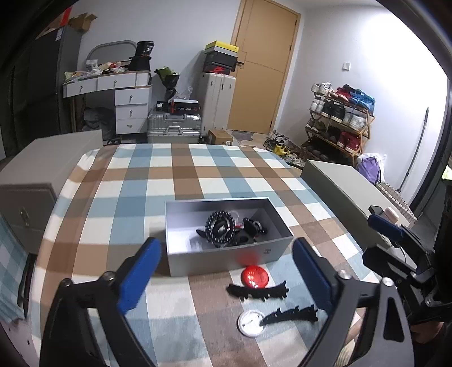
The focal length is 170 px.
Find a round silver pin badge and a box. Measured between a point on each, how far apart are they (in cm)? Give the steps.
Round silver pin badge: pixel (248, 323), depth ≈ 17.9 cm
Box: pixel (192, 255), depth ≈ 19.4 cm
Difference across the image ≈ 11.8 cm
Depth difference = 19.4 - 17.9 = 1.5 cm
Total distance = √(difference across the image² + depth difference²) = √(11.8² + 1.5²) = 11.9 cm
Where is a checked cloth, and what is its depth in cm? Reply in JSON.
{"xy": [110, 204], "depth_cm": 29.9}
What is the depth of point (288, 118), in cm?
221.6
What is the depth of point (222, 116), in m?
1.638
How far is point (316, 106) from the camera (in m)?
1.369
